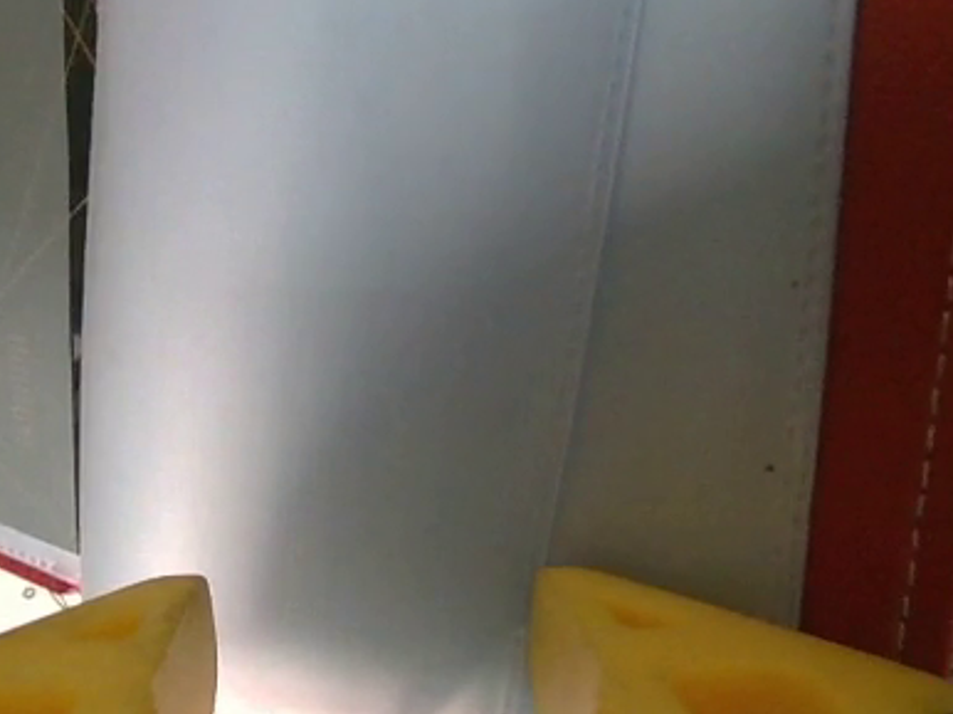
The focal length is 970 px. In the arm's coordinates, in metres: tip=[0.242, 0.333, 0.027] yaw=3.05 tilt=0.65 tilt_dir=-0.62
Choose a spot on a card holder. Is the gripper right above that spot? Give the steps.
Card holder: at (949, 28)
Where the gripper would land: (408, 589)
Offset right in the image ~ 0.044 m
Offset up in the image ~ 0.053 m
Image right, in the arm's axes = (cos(yaw), sin(yaw)) = (cos(3.05), sin(3.05)) = (-0.996, 0.091)
Image up, in the arm's axes = (-sin(yaw), cos(yaw)) = (-0.091, -0.996)
Move = offset right * image right + offset up * image up = 0.044 * (-0.996, 0.091) + 0.053 * (-0.091, -0.996) = (-0.049, -0.049) m
Target = tip + move = (0.242, 0.333) + (-0.049, -0.049) = (0.193, 0.284) m
Distance to move = sqrt((-0.049)**2 + (-0.049)**2) = 0.069 m
Lined up (within 0.02 m)? 0.069 >= 0.02, so no
